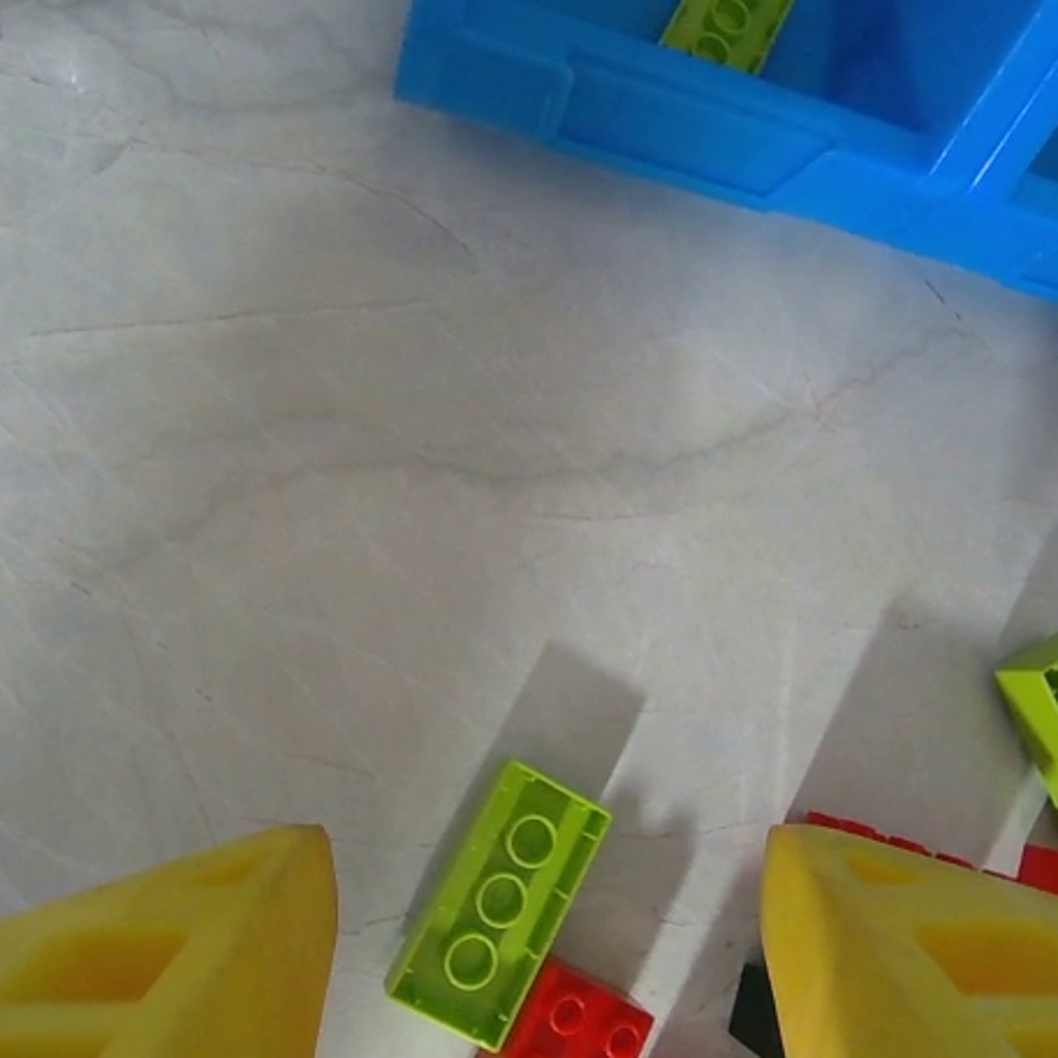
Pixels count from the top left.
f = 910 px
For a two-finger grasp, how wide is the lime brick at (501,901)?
Around 3.3 centimetres across.
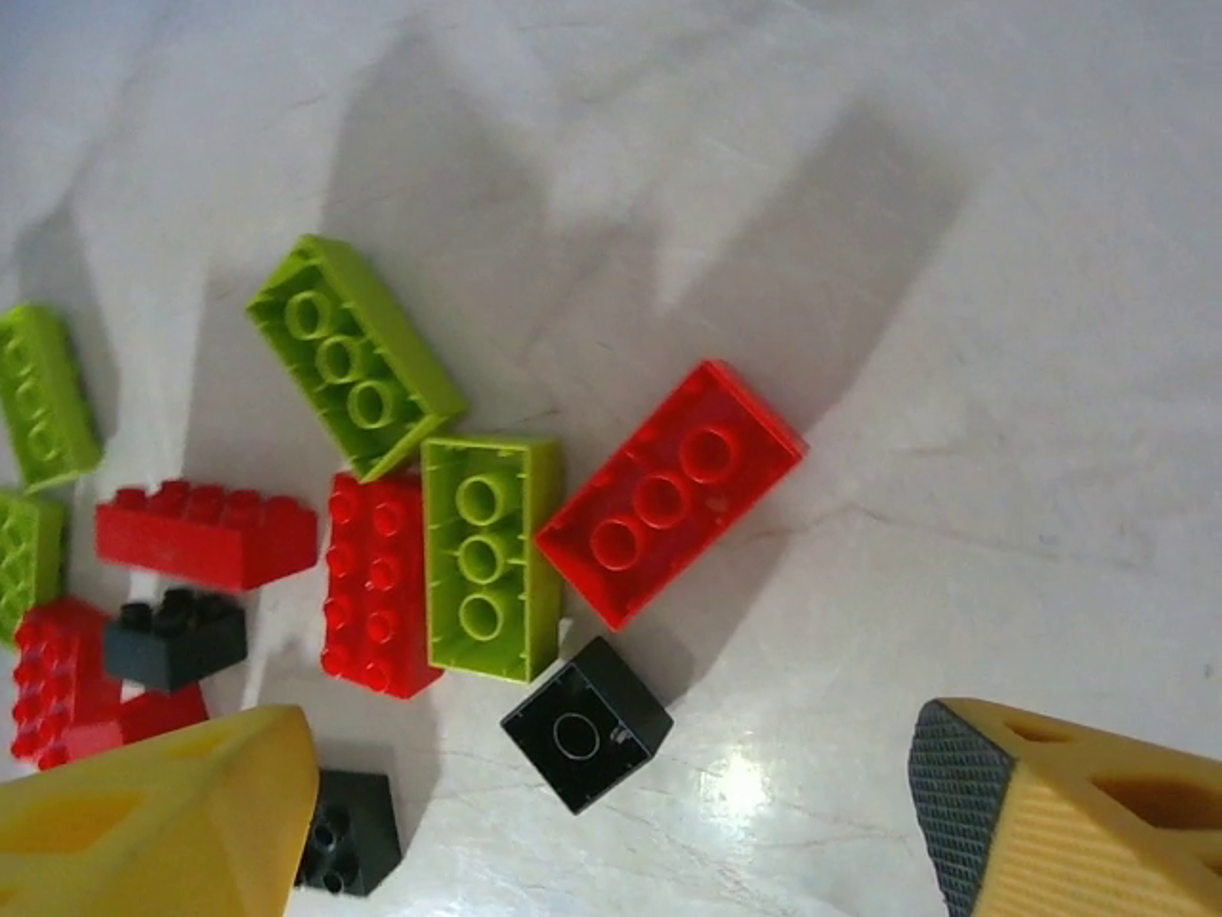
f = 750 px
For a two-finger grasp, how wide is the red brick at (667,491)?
Around 3.2 centimetres across.
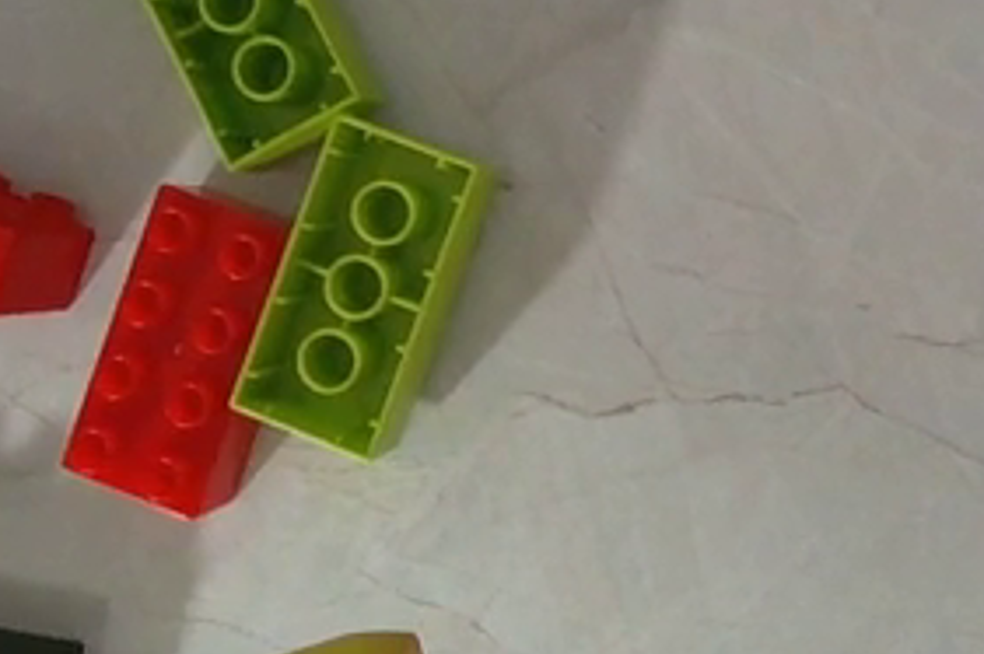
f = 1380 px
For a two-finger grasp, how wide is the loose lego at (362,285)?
Around 3.5 centimetres across.
